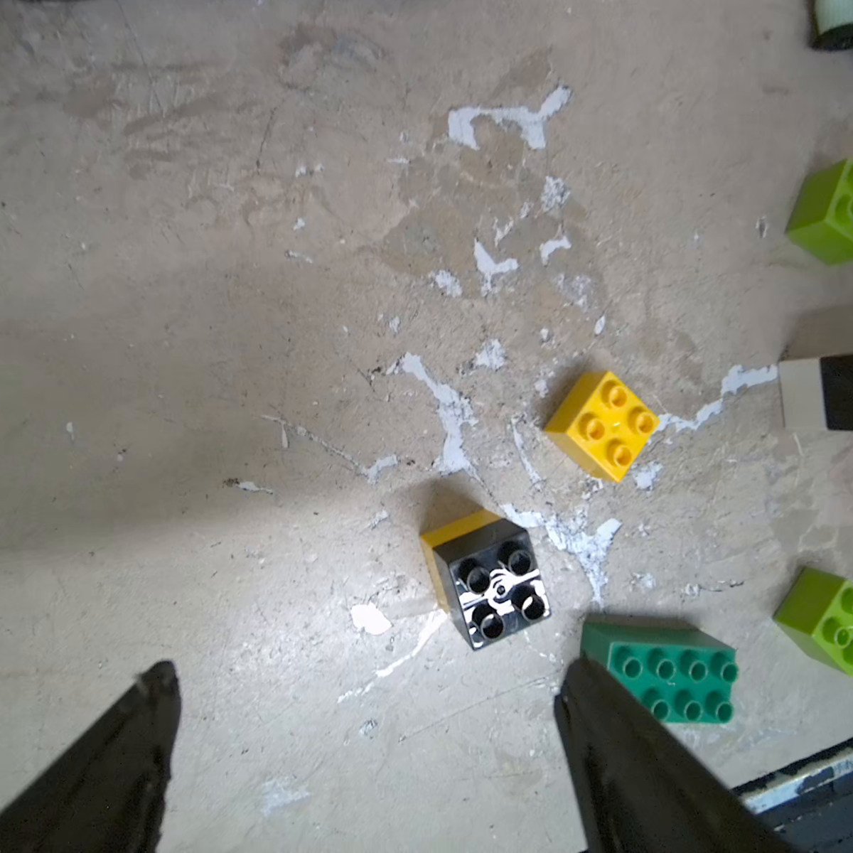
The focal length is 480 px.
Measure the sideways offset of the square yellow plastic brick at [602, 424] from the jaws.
3.5 inches to the right
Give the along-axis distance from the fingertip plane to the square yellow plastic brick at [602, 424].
4.3 inches
